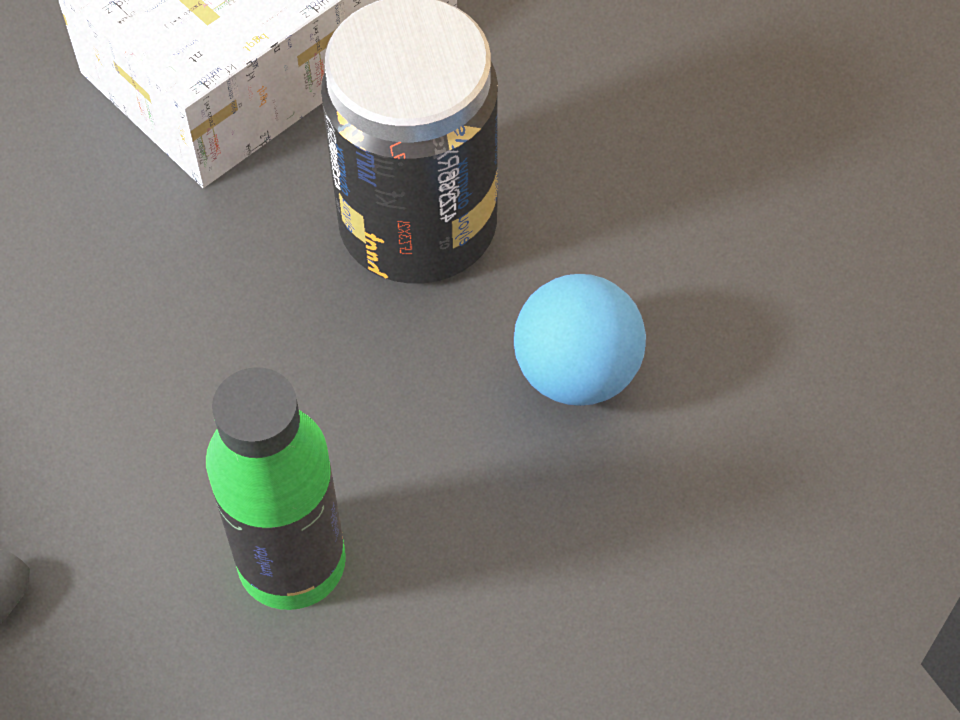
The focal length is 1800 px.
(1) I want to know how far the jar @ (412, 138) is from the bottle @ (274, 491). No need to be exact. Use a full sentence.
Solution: A straight line from the jar @ (412, 138) to the bottle @ (274, 491) would be 162 millimetres long.
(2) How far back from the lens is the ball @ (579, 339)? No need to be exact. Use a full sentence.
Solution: The depth of the ball @ (579, 339) is 746 millimetres.
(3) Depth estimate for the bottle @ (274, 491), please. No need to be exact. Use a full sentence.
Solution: The image puts the bottle @ (274, 491) at a depth of 655 millimetres.
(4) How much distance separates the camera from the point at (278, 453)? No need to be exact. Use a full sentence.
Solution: The camera is separated from the point at (278, 453) by 645 millimetres.
